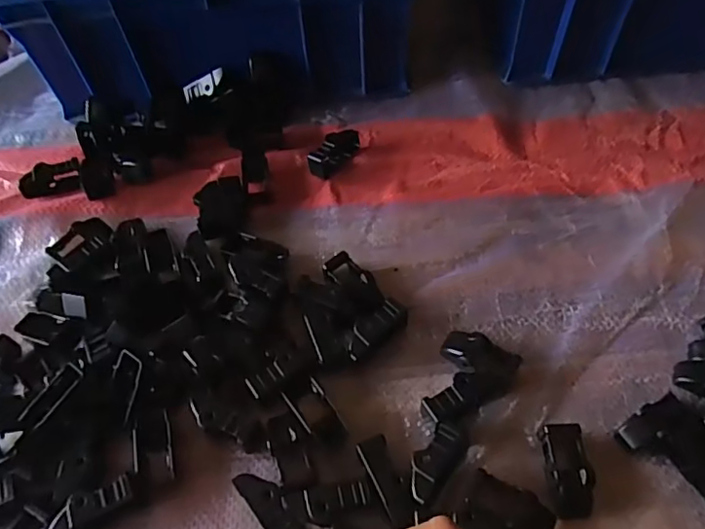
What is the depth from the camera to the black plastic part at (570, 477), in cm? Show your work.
Edges: (561, 423), (577, 518)
Real size across the line of sight ≈ 5.6 cm
Apparent size = √((577 - 561)² + (518 - 423)²) = 96 px
Focal length ≈ 560 px
Depth = focal length · real size / apparent size = 560 · 5.6 / 96 = 32.7 cm
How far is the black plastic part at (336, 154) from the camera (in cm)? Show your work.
Edges: (310, 171), (357, 131)
Real size across the line of sight ≈ 5.3 cm
Apparent size = √((357 - 310)² + (171 - 131)²) = 62 px
Depth = focal length · real size / apparent size = 560 · 5.3 / 62 = 47.9 cm
